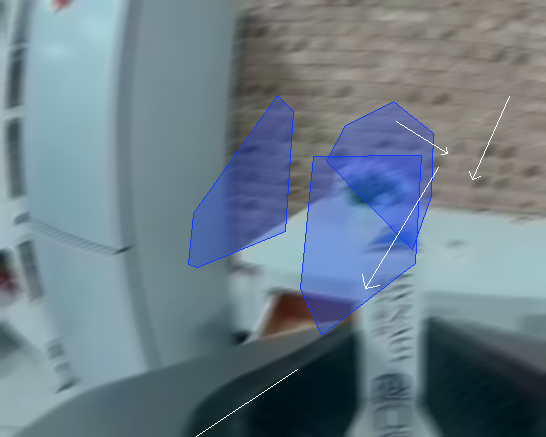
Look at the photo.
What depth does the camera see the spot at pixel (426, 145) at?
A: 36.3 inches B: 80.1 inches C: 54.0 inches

A

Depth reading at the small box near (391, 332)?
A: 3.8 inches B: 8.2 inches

A

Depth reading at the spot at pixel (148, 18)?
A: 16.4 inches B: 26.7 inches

B

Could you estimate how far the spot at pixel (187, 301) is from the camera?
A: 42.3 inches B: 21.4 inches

A

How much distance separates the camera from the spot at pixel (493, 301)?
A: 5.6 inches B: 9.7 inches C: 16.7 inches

C

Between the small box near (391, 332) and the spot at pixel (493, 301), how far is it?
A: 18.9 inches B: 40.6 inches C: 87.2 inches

A

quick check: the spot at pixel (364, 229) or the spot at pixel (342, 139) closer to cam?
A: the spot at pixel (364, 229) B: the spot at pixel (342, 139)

A

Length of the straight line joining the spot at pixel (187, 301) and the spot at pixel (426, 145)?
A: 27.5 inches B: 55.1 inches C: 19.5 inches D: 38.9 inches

D

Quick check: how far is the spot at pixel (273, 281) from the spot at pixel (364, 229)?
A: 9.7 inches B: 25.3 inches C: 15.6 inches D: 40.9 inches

A

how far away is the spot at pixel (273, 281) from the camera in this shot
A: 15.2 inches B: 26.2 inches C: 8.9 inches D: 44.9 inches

B

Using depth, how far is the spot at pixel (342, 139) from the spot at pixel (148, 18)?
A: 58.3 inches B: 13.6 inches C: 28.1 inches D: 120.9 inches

C

